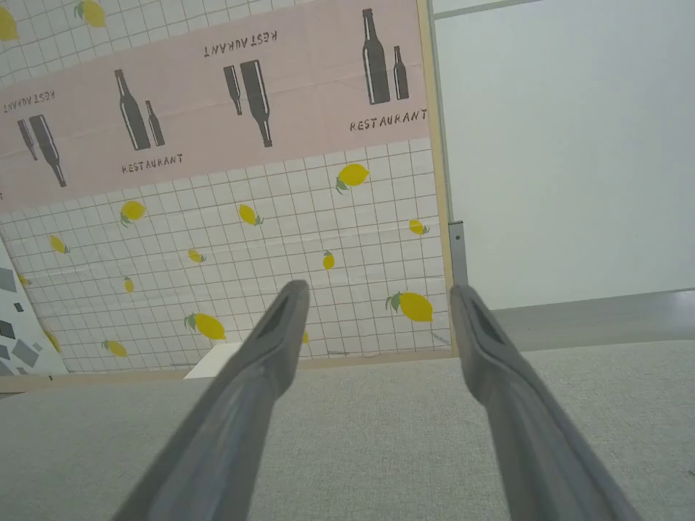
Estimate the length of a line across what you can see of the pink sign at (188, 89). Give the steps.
True span ≈ 29.4 cm
Edges: (179, 36), (204, 172)
Span in the image = √((204 − 179)² + (172 − 36)²) = 138 px
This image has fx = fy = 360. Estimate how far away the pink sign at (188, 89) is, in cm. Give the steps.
Distance from the camera = focal length × true span ÷ span in the image = 360 × 29.4 ÷ 138 = 76.7 cm
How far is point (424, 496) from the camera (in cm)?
25.0
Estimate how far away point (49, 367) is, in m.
1.12
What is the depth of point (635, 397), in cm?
31.2
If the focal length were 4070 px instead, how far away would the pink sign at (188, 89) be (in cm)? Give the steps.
Distance from the camera = focal length × true span ÷ span in the image = 4070 × 29.4 ÷ 138 = 867.1 cm
